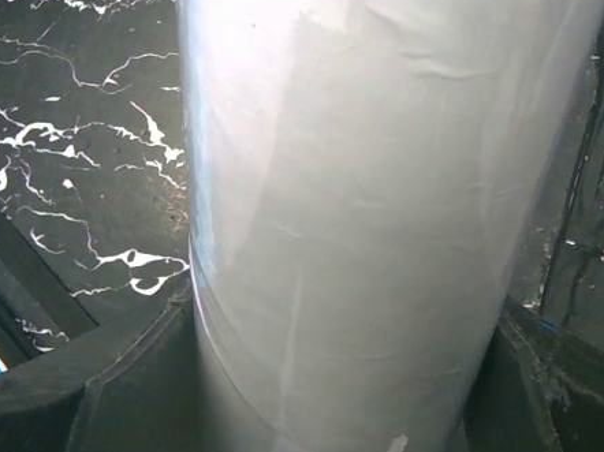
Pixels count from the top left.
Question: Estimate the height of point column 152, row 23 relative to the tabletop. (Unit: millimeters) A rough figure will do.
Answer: about 0 millimetres

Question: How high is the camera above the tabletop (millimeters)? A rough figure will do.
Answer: about 329 millimetres

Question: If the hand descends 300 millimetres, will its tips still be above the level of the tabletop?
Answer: no

